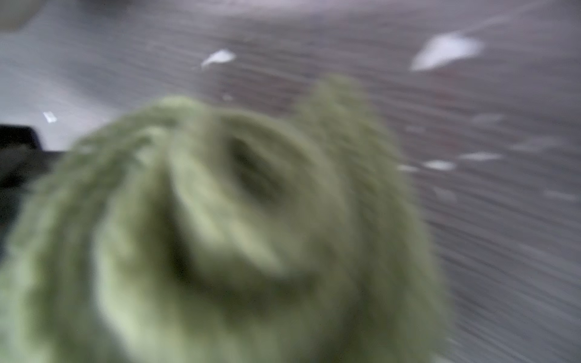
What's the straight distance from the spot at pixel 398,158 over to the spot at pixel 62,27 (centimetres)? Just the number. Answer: 20.0
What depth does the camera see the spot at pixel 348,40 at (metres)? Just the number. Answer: 0.059
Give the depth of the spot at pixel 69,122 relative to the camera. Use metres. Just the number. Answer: 0.171
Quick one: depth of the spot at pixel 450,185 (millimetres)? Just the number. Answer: 61
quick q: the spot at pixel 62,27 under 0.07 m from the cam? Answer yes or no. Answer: No
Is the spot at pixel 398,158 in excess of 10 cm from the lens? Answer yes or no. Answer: No
